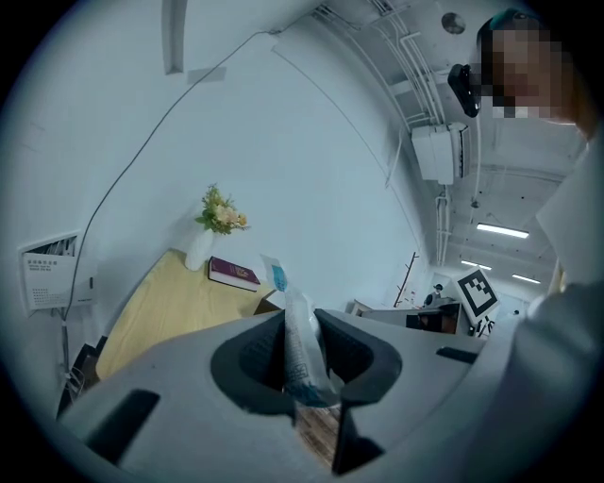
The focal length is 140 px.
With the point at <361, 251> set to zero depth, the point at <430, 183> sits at eighty centimetres.
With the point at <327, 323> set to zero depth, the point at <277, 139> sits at sixty-one centimetres.
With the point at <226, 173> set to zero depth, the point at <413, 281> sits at one hundred ninety-two centimetres.
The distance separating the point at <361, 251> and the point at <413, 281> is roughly two hundred thirty-two centimetres.
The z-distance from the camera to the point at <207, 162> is fifty-three centimetres.
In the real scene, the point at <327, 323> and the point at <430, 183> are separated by three hundred thirty-four centimetres, point to point.
